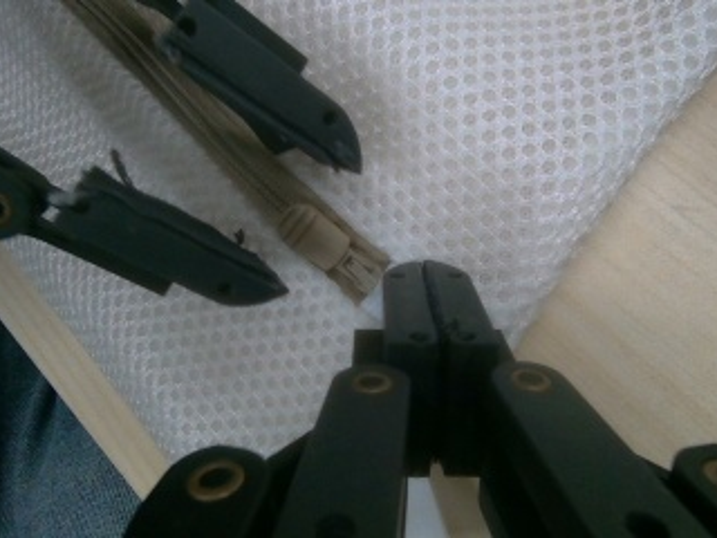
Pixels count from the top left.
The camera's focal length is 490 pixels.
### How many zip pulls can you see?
There is one zip pull.

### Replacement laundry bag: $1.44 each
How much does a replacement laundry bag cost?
A replacement laundry bag costs $1.44.

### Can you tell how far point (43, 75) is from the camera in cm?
Along the camera's viewing axis, point (43, 75) is 13.2 centimeters out.

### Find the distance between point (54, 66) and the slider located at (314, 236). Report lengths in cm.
The real-world distance between point (54, 66) and the slider located at (314, 236) is approximately 8.6 centimeters.

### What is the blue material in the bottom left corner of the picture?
Blue denim-like fabric

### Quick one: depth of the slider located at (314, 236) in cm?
The distance between the lens and the slider located at (314, 236) is 11.0 centimeters.

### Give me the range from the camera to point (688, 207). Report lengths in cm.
In camera coordinates, point (688, 207) has a depth of 9.2 centimeters.

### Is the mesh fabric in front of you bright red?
No, the mesh fabric is white.

